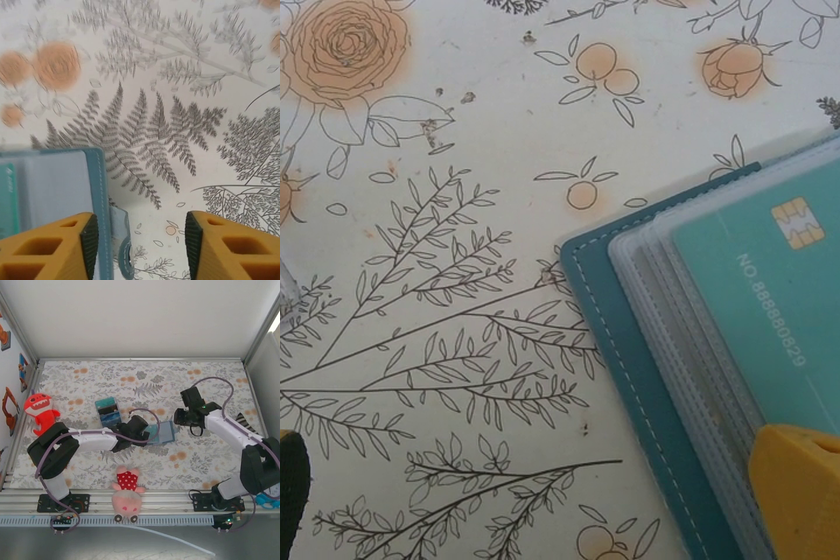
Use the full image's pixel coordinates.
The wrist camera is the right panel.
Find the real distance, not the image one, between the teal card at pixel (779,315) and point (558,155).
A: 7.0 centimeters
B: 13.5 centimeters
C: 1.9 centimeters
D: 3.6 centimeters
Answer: A
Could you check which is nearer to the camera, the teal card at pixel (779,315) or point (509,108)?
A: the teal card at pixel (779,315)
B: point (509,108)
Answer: A
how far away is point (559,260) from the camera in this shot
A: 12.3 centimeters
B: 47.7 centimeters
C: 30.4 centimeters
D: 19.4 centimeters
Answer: A
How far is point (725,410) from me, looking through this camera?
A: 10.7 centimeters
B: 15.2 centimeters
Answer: A
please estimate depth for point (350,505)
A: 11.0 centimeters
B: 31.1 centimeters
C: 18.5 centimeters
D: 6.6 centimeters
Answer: A
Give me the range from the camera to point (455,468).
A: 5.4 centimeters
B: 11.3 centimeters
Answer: B
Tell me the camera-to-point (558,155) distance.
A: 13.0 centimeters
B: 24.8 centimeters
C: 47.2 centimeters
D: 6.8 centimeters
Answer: A
